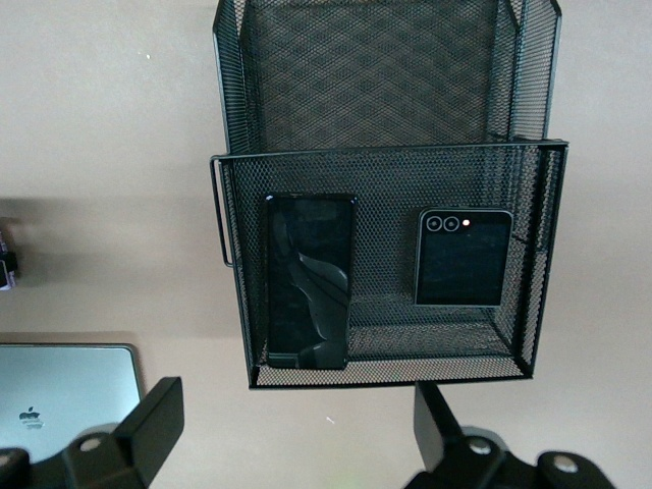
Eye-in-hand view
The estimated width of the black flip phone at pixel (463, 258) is 6.7 cm.
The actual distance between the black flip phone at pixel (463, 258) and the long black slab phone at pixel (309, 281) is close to 12.4 cm.
